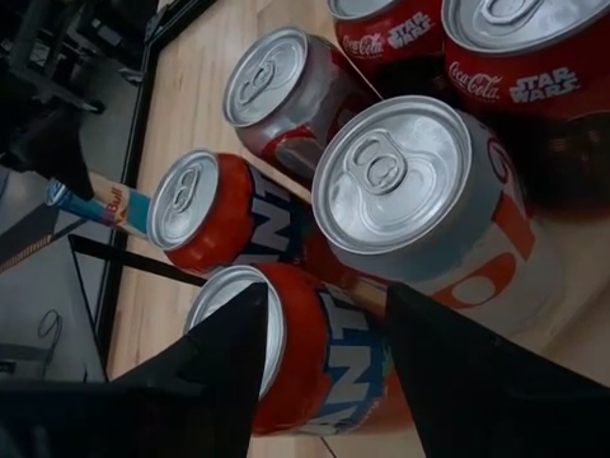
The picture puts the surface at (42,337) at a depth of 2626 millimetres.
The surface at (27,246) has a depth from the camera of 3412 millimetres.
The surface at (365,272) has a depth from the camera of 130 millimetres.
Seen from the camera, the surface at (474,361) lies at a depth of 66 millimetres.
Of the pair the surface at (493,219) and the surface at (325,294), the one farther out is the surface at (325,294).
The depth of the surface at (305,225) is 215 millimetres.
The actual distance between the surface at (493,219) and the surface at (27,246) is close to 4094 millimetres.
